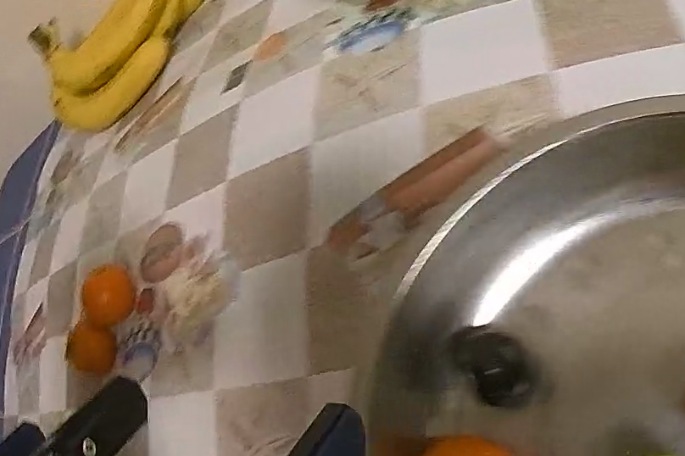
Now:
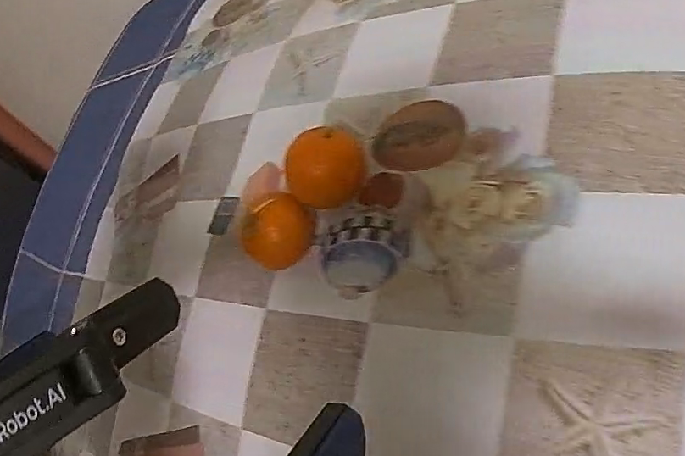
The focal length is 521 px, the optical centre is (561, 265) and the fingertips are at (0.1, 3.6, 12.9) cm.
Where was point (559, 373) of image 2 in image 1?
[238, 410]
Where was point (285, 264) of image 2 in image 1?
[107, 371]
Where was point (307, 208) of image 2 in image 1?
[106, 327]
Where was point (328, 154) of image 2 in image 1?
[106, 286]
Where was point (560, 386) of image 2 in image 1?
[241, 420]
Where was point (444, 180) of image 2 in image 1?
[174, 284]
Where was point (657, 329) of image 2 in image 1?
[287, 364]
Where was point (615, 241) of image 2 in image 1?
[260, 303]
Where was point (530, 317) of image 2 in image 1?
[221, 372]
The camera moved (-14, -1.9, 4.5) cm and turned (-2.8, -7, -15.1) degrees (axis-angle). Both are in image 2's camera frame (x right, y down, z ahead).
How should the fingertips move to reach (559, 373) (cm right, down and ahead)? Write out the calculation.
Same point in image 1: (238, 410)
Lens distortion: too large to triangulate
Depth ≈ 18.8 cm
Right of the camera = (x - centre x) × depth / focal length = (559 - 561) × 18.8 / 521 = -0.1 cm
Down from the camera = (y - centre y) × depth / focal length = (373 - 265) × 18.8 / 521 = 3.9 cm
From the fingertips = (right, down, depth) - fingertips = (-0.1, 3.9, 18.8) - (0.1, 3.6, 12.9) = (-0.2, 0.3, 5.9) cm
Is that point where the fingertips would close? no
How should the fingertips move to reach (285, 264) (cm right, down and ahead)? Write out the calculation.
Same point in image 1: (107, 371)
Lens distortion: too large to triangulate
Depth ≈ 22.1 cm
Right of the camera ≈ -13.0 cm
Down from the camera ≈ 0.0 cm
From the fingertips = (right, down, depth) - fingertips = (-13.0, 0.0, 22.1) - (0.1, 3.6, 12.9) = (-13.1, -3.6, 9.2) cm
Is that point where the fingertips would close? no
